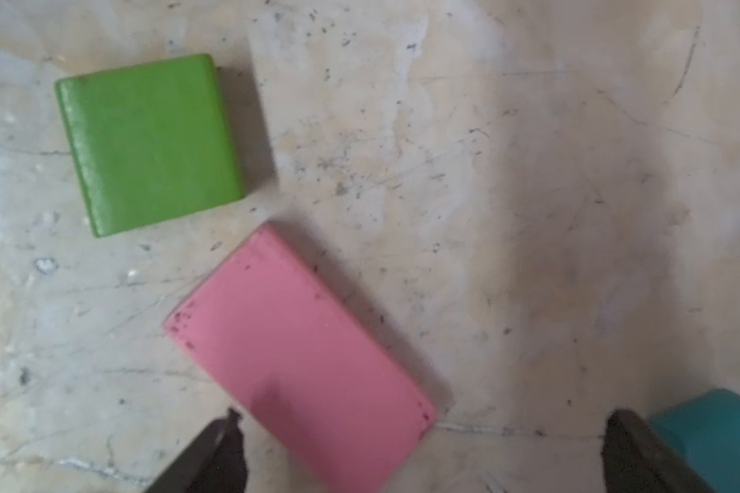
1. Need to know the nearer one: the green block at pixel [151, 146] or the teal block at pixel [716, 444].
The green block
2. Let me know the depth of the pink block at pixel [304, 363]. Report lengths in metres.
0.110 meters
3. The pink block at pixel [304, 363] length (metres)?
0.060 meters
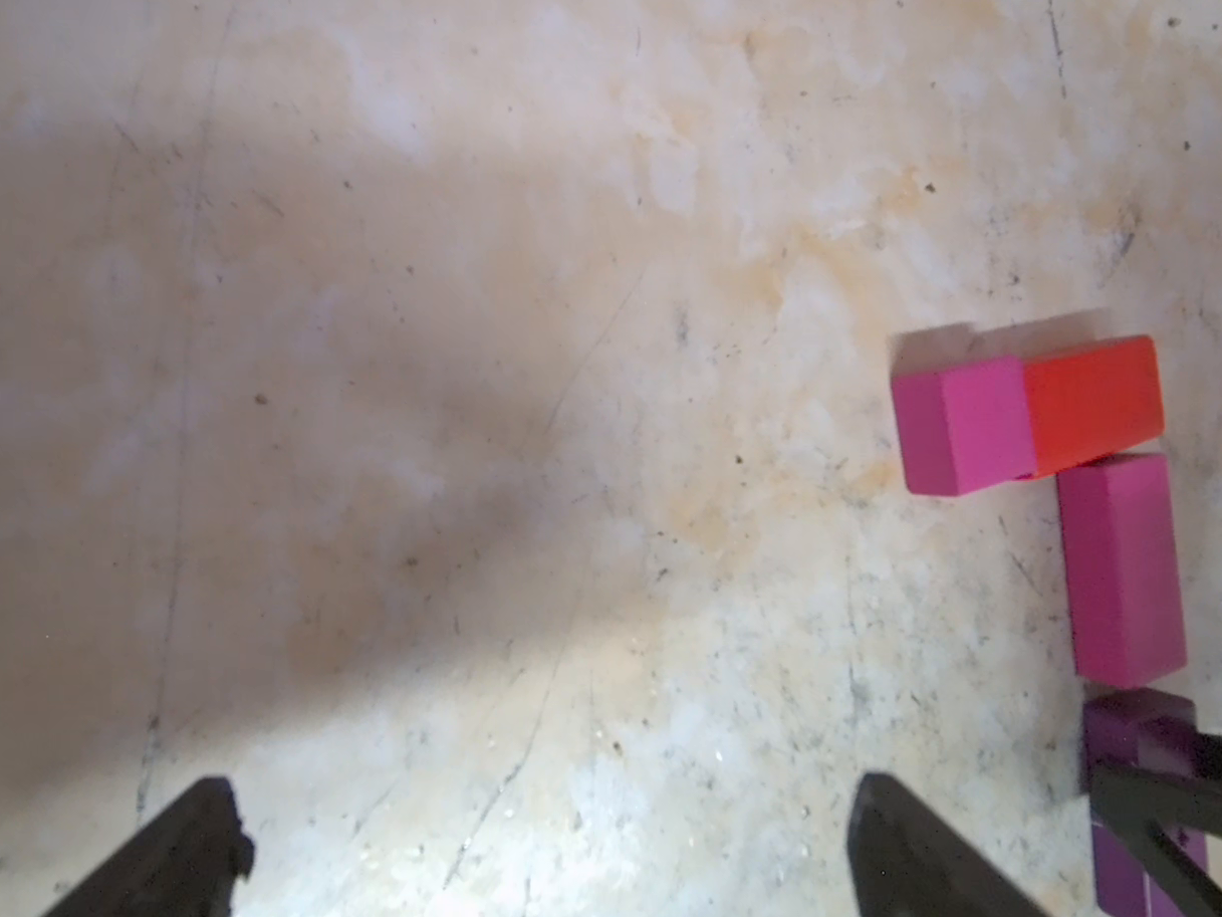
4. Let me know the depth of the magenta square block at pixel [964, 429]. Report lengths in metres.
0.169 meters
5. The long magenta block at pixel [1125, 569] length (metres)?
0.063 meters
